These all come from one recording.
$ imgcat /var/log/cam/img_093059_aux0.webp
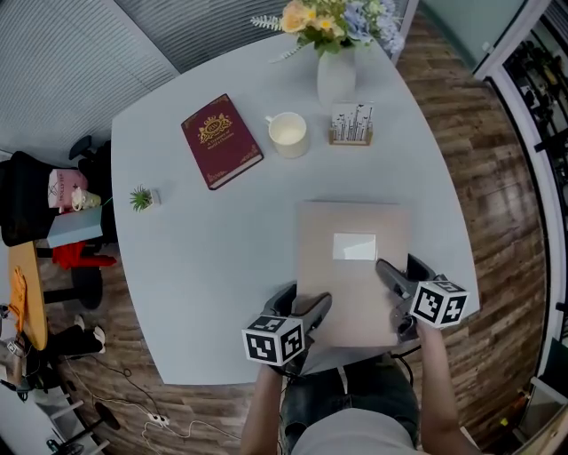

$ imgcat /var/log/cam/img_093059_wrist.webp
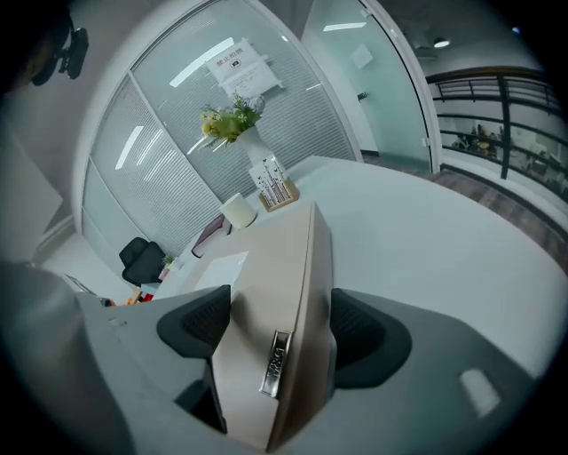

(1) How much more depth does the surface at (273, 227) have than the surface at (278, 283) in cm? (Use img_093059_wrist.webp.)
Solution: 4 centimetres
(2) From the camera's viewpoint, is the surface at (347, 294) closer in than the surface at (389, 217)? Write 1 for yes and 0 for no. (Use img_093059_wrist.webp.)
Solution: 1
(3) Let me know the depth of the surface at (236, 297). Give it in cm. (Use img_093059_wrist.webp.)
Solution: 9 centimetres
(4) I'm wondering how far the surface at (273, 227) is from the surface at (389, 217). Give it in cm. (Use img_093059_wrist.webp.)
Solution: 14 centimetres
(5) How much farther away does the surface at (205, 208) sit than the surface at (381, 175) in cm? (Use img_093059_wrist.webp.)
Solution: 80 centimetres
